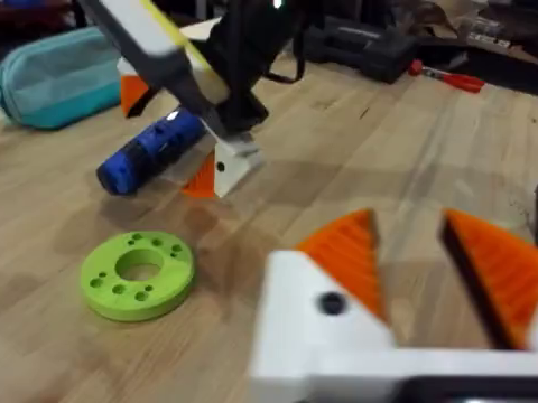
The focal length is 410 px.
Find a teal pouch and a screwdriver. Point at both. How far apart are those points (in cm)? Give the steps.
Teal pouch: at (53, 76), depth ~ 52.4 cm
Screwdriver: at (154, 151), depth ~ 46.1 cm
Offset across the image ~ 18.6 cm
Depth offset = 52.4 - 46.1 = 6.3 cm
Distance = sqrt(offset across the image**2 + depth offset**2) = sqrt(18.6**2 + 6.3**2) = 19.6 cm
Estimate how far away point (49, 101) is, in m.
0.520
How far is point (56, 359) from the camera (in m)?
0.291
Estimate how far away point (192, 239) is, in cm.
40.4
